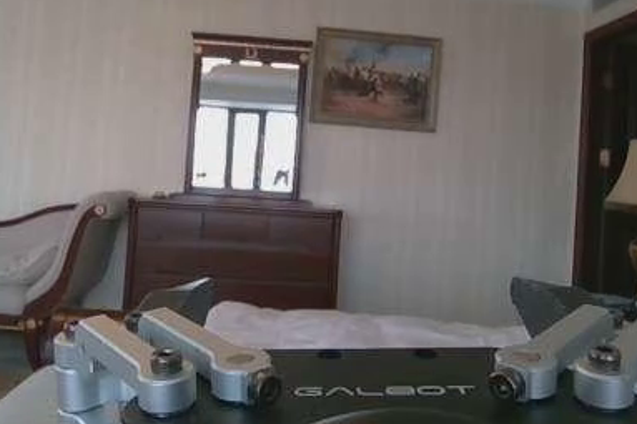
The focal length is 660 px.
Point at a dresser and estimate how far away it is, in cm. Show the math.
Position in the image: (268, 253)
Edges: (129, 250), (339, 253)
Size in the image = √((339 − 129)² + (253 − 250)²) = 210 px
Real size ≈ 112.8 cm
Distance = focal length × real size ÷ size in the image = 660 × 112.8 ÷ 210 = 354.5 cm
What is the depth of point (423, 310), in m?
4.067
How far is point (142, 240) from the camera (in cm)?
351.4
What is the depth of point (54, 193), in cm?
393.1
